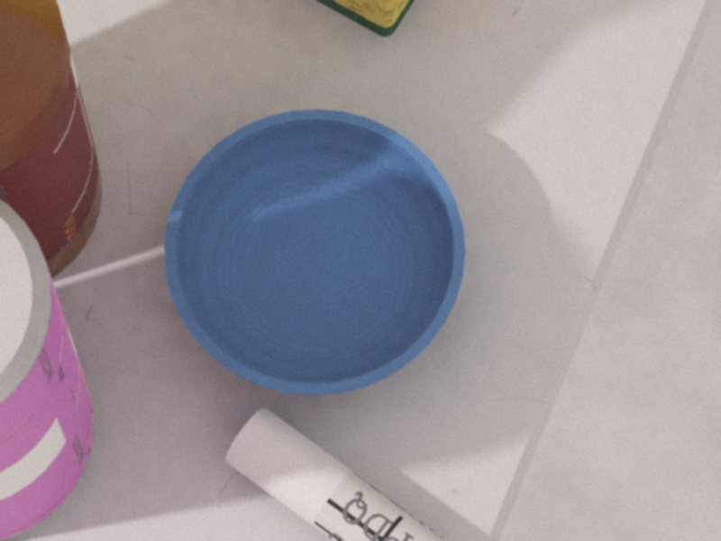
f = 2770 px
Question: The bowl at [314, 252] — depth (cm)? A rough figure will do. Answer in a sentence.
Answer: The bowl at [314, 252] has a depth from the camera of 78 cm.

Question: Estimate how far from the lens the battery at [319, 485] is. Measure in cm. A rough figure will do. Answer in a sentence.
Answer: The battery at [319, 485] has a depth from the camera of 75 cm.

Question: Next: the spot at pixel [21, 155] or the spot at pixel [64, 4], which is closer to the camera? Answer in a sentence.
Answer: Weighing the spot at pixel [21, 155] against the spot at pixel [64, 4] for camera distance, the nearer is the spot at pixel [21, 155].

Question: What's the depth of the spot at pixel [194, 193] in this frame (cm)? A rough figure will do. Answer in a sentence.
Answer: In camera coordinates, the spot at pixel [194, 193] has a depth of 77 cm.

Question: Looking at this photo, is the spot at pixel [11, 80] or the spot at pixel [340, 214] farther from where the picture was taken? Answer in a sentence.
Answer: Looking at the spot at pixel [11, 80] and the spot at pixel [340, 214], the one further back is the spot at pixel [340, 214].

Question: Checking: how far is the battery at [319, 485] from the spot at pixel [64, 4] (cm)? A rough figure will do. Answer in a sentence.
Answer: Measured in 3D, the distance from the battery at [319, 485] to the spot at pixel [64, 4] is 17 cm.

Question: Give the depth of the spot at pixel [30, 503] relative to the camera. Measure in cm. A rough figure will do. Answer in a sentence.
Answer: Relative to the camera, the spot at pixel [30, 503] sits at a depth of 74 cm.

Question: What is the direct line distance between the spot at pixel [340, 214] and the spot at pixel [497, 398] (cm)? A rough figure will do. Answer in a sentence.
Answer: The Euclidean distance from the spot at pixel [340, 214] to the spot at pixel [497, 398] measures 7 cm.

